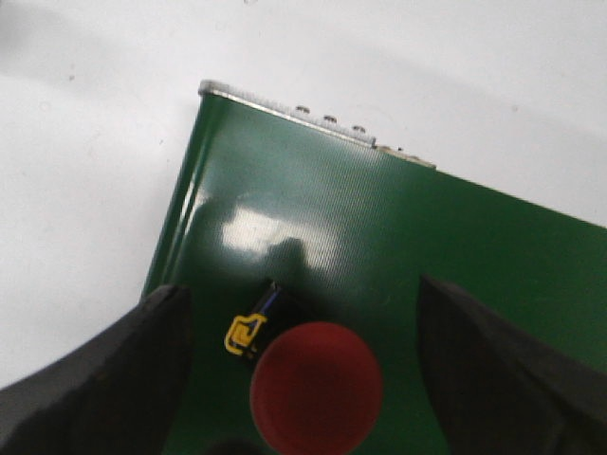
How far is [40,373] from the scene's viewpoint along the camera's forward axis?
74 millimetres

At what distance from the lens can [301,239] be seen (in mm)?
206

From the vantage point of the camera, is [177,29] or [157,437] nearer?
[157,437]

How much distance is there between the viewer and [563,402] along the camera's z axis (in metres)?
0.067

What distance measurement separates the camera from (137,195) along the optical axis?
0.257m

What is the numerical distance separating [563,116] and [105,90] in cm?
28.4

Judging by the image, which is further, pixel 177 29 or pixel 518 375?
pixel 177 29

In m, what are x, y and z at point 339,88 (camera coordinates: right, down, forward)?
(0.021, -0.071, 0.280)

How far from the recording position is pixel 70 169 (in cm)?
25.1

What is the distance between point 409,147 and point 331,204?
0.331 feet

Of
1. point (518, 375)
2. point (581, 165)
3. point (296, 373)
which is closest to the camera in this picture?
point (518, 375)

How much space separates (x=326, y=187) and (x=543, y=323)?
12.7 centimetres

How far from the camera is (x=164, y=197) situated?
10.23 inches

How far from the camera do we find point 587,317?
232 millimetres

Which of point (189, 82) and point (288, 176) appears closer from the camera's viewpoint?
point (288, 176)

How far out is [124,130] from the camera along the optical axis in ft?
0.839

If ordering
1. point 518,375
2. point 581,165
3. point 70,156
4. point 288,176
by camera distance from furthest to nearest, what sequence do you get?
point 581,165 → point 70,156 → point 288,176 → point 518,375

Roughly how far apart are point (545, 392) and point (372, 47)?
9.76 inches

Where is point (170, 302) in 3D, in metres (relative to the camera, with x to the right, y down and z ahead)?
(-0.030, 0.022, 0.105)

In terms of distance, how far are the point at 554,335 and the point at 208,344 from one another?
166 millimetres

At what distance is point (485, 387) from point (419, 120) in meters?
0.223

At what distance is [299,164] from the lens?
206mm

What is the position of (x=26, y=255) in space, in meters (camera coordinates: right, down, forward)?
(-0.146, 0.026, 0.247)
